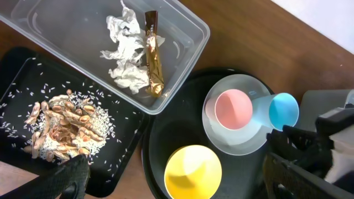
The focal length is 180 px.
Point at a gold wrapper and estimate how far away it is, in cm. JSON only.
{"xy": [153, 55], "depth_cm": 34.7}
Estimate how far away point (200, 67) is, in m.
0.418
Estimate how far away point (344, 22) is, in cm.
49.5
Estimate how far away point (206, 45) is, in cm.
42.3
